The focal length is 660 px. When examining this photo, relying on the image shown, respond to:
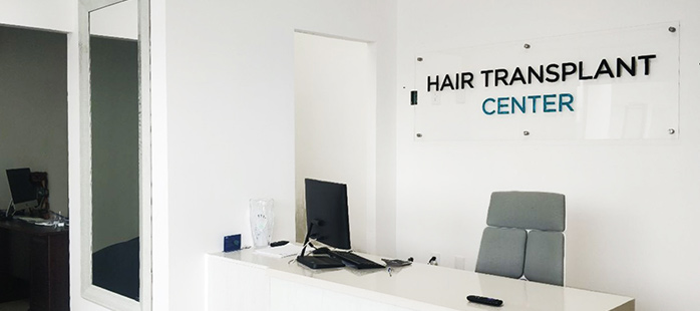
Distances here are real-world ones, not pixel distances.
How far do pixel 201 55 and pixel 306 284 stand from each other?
152cm

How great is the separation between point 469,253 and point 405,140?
103 centimetres

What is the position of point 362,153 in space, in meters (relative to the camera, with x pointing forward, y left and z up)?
(5.61, -0.11, 0.01)

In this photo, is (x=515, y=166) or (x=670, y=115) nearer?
(x=670, y=115)

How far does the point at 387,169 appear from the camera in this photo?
5.27 meters

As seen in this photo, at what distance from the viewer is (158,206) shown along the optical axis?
3777mm

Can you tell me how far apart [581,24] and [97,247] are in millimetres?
3429

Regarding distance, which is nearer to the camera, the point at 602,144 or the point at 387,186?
the point at 602,144

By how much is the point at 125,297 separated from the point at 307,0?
2.27 meters

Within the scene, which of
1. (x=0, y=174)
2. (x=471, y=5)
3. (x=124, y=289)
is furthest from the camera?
(x=0, y=174)

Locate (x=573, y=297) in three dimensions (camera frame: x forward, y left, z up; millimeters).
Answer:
(2887, -977, -622)

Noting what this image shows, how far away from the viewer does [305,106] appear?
619 cm

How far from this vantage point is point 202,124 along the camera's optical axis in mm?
3898

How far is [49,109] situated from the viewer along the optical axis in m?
6.73

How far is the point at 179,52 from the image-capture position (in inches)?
149

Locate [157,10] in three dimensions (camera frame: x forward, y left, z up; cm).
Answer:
(376, 110, 83)

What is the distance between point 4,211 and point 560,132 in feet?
16.7

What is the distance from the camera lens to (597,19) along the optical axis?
13.7 feet

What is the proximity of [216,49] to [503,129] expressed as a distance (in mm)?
2065

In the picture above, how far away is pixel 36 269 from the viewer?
5.44 meters

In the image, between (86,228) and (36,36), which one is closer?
(86,228)

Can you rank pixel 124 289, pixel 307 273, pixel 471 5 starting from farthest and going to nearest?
pixel 471 5 → pixel 124 289 → pixel 307 273

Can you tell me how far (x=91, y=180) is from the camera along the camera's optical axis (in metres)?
4.27
